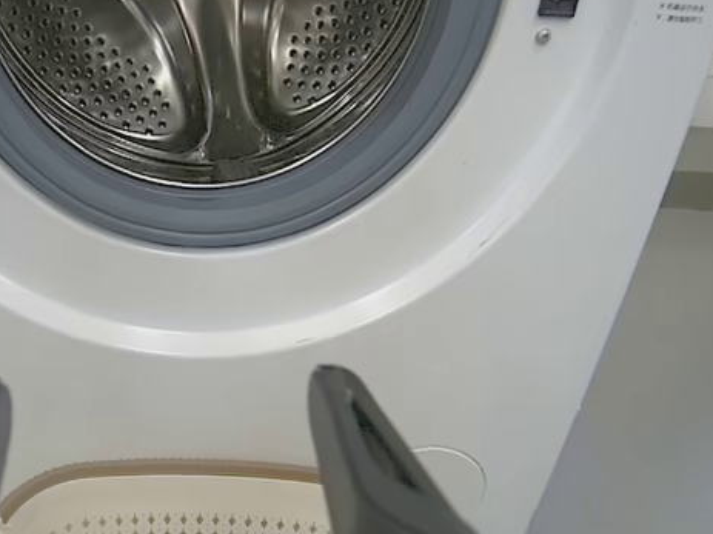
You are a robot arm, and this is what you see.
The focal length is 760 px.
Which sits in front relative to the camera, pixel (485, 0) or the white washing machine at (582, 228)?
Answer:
pixel (485, 0)
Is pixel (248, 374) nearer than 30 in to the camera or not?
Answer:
yes
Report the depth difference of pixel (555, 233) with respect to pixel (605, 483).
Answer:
-10.7 in
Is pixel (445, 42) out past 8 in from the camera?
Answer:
yes
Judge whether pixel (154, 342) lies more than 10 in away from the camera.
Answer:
yes
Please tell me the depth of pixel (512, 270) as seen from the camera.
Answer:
20.7 in
